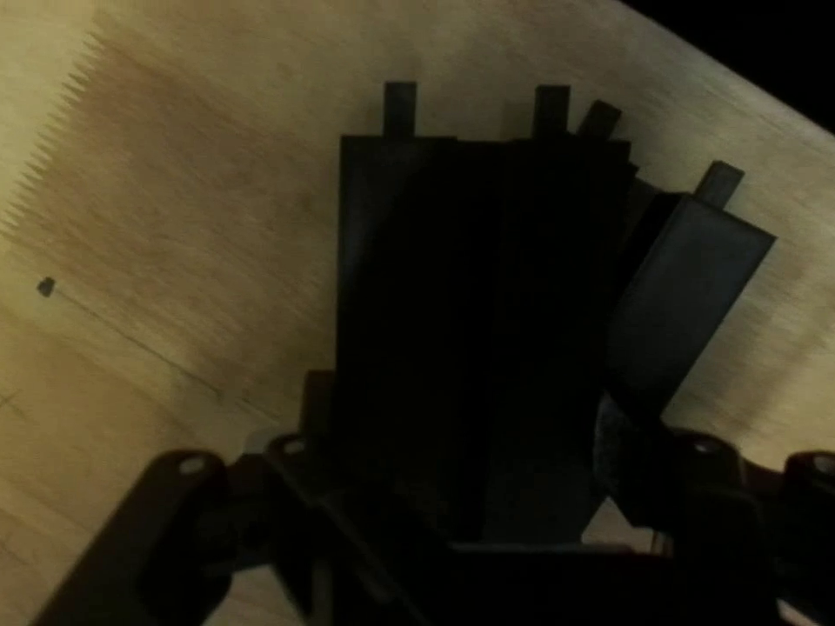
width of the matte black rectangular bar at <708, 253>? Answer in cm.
2.5 cm
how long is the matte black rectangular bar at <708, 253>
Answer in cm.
5.3 cm
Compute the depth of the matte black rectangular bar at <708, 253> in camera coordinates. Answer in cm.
15.6 cm
